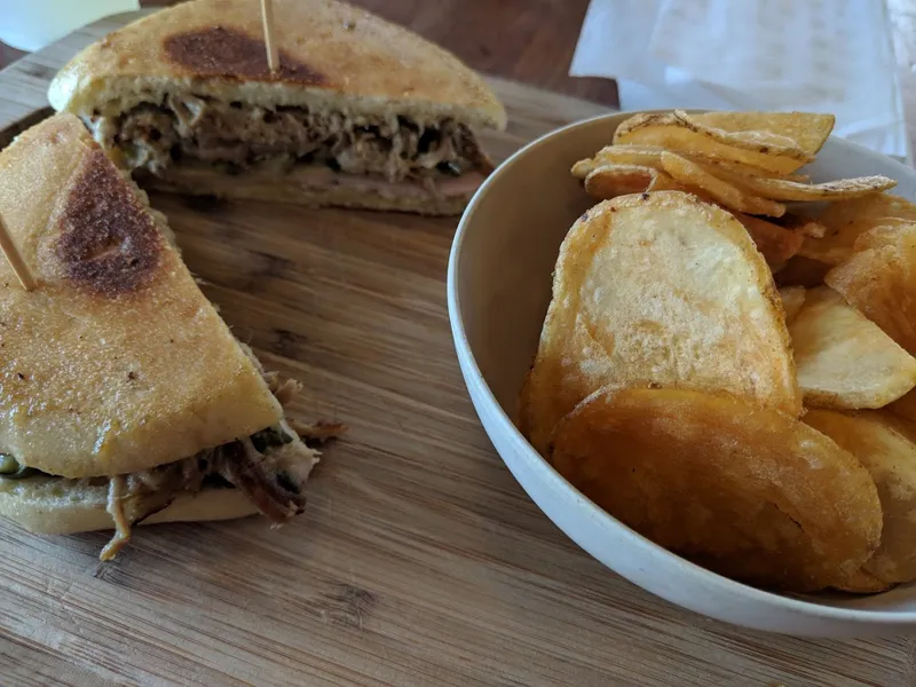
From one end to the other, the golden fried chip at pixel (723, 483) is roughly 6.2 centimeters.
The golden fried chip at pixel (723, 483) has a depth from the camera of 19.8 centimeters.
